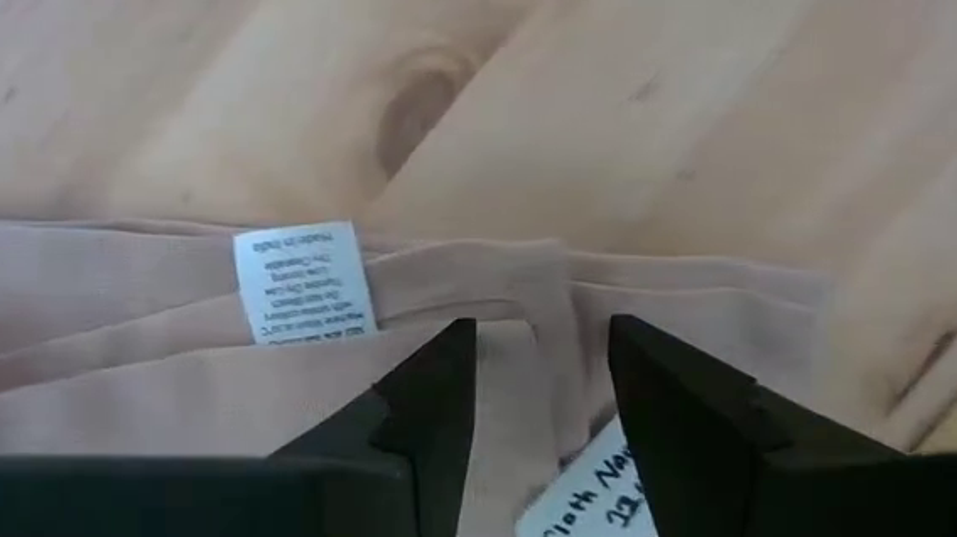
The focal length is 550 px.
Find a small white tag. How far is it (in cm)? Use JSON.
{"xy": [304, 291], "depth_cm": 11.7}
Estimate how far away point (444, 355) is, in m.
0.084
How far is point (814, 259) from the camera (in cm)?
11.8
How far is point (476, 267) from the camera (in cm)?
11.4
